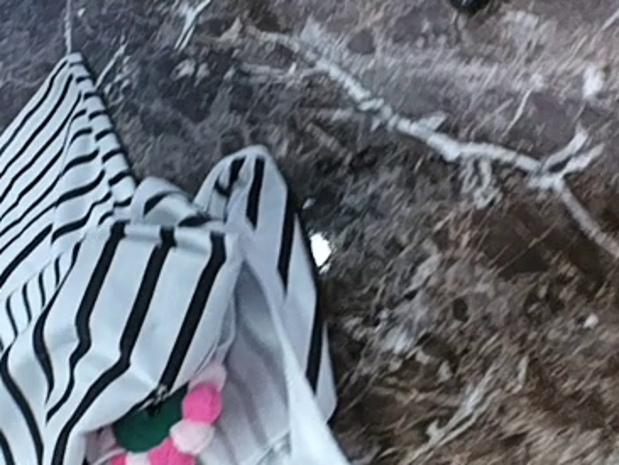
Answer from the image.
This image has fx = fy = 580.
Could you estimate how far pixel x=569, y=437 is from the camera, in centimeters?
Maybe 19.1 cm.
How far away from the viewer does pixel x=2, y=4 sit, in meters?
Approximately 0.471 m.
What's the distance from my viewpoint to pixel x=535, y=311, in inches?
It's about 8.3 in away.
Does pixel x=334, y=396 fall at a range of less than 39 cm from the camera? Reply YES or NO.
YES
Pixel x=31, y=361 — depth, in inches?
Maybe 8.0 in.
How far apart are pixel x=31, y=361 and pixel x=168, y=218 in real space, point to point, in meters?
Estimated: 0.078 m.
